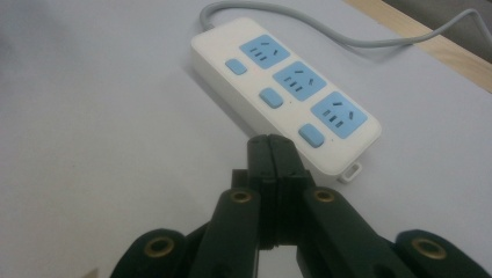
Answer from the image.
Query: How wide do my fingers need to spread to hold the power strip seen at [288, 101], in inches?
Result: Width-wise, the power strip seen at [288, 101] comes in at 2.9in.
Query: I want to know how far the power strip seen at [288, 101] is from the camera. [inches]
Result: The estimated depth of the power strip seen at [288, 101] from the camera is 7.7in.
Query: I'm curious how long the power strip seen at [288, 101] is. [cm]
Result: The estimate for the length of the power strip seen at [288, 101] is 16.4cm.
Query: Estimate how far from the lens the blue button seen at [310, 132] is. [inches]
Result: The range from the camera to the blue button seen at [310, 132] is 7.1in.
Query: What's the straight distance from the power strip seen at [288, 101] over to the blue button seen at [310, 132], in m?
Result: The power strip seen at [288, 101] and the blue button seen at [310, 132] sit about 0.032m from each other.
